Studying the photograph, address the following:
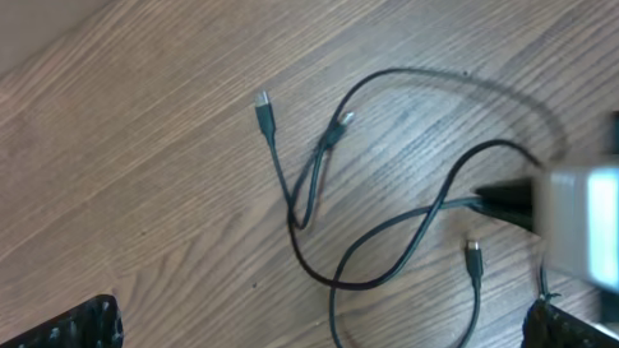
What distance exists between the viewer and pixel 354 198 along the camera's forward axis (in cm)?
37.0

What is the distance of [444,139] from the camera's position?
1.174 feet

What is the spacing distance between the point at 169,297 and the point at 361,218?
0.197 m

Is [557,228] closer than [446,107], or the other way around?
[557,228]

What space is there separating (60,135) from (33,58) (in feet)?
0.297

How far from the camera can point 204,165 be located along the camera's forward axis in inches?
15.71

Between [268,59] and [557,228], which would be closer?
[557,228]

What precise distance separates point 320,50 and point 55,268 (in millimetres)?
339

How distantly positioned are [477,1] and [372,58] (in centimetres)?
10.5

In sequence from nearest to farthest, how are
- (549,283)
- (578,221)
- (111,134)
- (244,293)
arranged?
(578,221)
(549,283)
(244,293)
(111,134)

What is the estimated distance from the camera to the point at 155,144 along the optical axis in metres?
0.410

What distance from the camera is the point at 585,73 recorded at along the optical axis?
0.339 m

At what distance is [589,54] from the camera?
33.9 cm

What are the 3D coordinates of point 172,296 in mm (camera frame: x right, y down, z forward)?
(-128, 116, 397)

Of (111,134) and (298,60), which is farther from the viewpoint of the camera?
(111,134)

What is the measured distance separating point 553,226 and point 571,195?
16mm

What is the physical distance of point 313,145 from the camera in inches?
14.96

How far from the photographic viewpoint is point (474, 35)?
1.178ft

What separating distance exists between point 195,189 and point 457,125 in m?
0.247

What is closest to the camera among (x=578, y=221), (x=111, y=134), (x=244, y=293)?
(x=578, y=221)

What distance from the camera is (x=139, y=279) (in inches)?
15.93

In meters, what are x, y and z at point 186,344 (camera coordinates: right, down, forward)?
(-0.114, 0.160, 0.391)

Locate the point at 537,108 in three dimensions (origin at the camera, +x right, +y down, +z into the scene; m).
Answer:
(0.195, -0.056, 0.345)
